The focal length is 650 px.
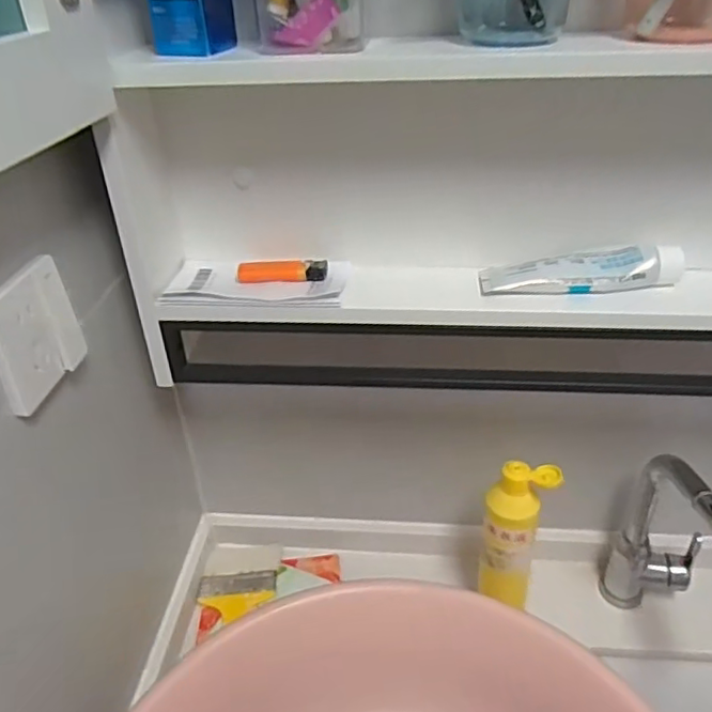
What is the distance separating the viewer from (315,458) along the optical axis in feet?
2.800

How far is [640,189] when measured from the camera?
0.771 metres

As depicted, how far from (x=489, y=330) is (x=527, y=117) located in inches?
13.99

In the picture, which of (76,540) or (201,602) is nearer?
(76,540)

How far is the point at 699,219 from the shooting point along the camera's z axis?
747 mm

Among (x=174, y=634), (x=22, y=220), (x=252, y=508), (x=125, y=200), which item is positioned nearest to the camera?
(x=22, y=220)

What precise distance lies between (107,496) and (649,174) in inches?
26.91

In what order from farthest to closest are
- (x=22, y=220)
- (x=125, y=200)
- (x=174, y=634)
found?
(x=174, y=634) > (x=125, y=200) > (x=22, y=220)

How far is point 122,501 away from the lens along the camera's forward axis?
0.628 m

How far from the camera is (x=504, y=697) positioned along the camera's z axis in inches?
21.94

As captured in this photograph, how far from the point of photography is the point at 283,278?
0.586 metres

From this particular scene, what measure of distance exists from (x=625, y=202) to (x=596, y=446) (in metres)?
0.298

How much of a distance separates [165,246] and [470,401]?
0.443 metres

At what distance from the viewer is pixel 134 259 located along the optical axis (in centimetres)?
54.2

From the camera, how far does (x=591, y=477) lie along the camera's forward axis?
795 mm

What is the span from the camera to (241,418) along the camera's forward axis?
2.668ft

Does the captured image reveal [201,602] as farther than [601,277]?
Yes

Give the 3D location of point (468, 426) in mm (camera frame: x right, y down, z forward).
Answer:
(147, 91, 849)

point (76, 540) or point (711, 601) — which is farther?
point (711, 601)

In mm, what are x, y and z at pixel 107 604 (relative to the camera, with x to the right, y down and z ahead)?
(-240, 240, 628)

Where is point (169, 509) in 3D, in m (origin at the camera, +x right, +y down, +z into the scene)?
(-0.215, 0.177, 0.750)

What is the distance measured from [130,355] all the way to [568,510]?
1.800 feet

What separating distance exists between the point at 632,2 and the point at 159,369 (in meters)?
0.484
